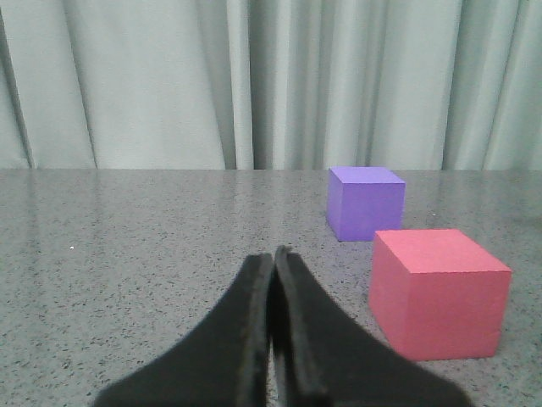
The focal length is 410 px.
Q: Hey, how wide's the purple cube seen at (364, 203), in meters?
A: Around 0.081 m
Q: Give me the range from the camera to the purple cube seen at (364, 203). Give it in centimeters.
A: Around 39.8 cm
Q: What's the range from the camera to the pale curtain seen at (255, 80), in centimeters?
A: Around 64.7 cm
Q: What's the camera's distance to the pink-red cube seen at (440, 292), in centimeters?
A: Around 23.6 cm
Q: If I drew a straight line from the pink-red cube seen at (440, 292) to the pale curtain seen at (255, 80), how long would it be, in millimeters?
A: Around 483 mm
